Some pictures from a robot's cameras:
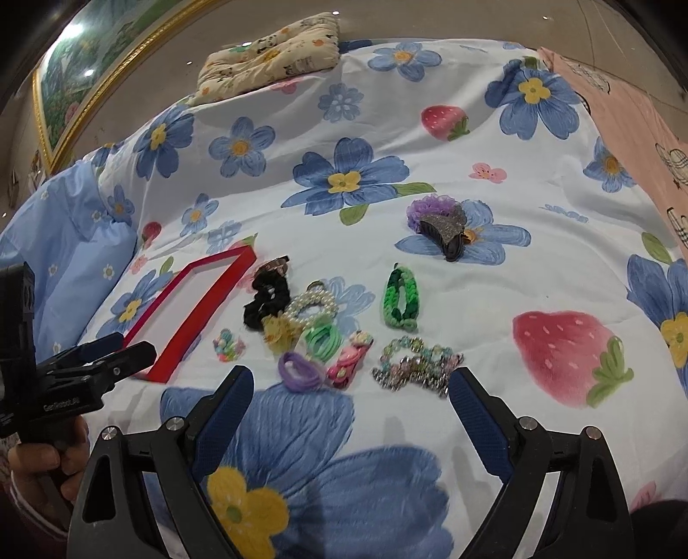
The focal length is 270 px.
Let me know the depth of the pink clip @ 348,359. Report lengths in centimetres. 21.5 cm from the camera.
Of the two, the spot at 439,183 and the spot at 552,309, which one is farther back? The spot at 439,183 is farther.
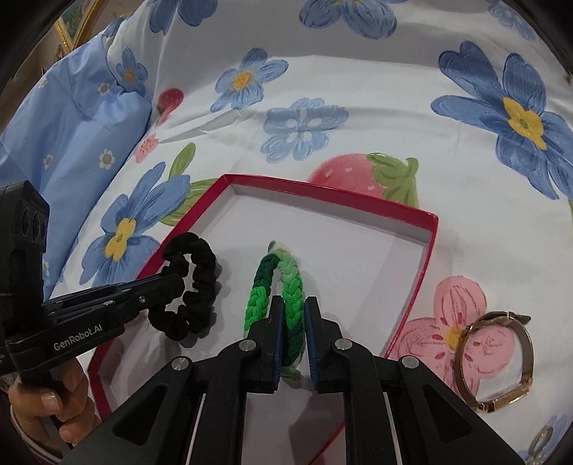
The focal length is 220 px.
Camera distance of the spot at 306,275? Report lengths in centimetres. Estimated at 15.0 cm.
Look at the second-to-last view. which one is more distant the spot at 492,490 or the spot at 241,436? My answer is the spot at 241,436.
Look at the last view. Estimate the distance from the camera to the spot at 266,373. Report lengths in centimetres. The depth is 6.7 cm.
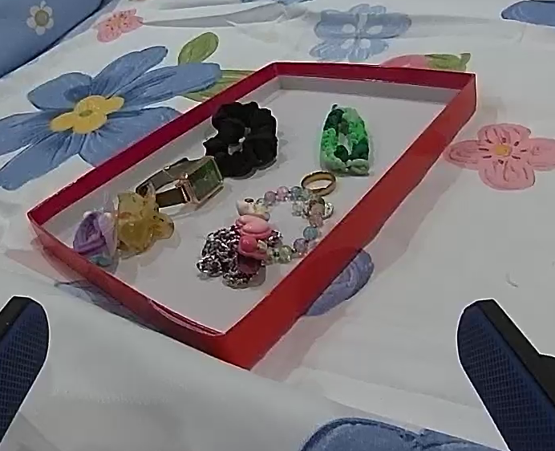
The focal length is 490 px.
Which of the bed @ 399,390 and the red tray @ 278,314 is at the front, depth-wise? It's the bed.
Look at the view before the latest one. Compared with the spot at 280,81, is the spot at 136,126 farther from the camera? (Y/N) Y
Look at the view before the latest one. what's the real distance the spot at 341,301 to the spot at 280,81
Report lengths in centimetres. My estimate is 30.4 cm.
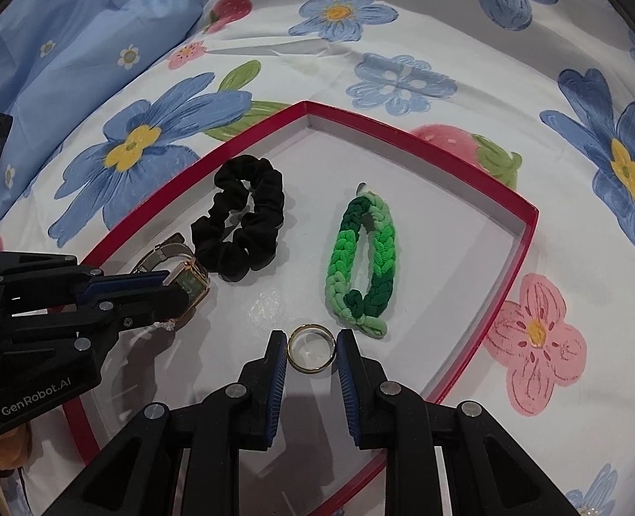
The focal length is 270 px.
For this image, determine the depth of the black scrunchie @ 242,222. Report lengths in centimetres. It's roughly 16.0 cm from the lens.
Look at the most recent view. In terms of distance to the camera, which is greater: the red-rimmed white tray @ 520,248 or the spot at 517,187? The spot at 517,187.
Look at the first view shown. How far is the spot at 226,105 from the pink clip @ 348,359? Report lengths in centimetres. They're about 68.8 cm apart.
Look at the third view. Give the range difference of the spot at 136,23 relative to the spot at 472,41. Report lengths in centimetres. Around 21.9 cm deeper.
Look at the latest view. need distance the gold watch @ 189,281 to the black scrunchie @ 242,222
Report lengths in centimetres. They're about 4.8 cm apart.
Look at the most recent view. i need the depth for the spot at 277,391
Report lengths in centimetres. 8.6 cm or so.
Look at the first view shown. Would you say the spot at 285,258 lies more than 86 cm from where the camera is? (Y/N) N
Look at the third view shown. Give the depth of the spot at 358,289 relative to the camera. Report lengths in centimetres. Maybe 24.0 cm.
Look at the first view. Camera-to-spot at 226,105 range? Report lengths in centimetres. Estimated at 49.9 cm.
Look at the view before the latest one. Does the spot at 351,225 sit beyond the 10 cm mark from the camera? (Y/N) Y
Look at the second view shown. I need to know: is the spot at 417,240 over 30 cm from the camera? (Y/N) N
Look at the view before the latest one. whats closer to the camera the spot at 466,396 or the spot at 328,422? The nearer one is the spot at 328,422.
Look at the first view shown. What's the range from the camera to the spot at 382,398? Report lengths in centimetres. That's 18.6 cm.
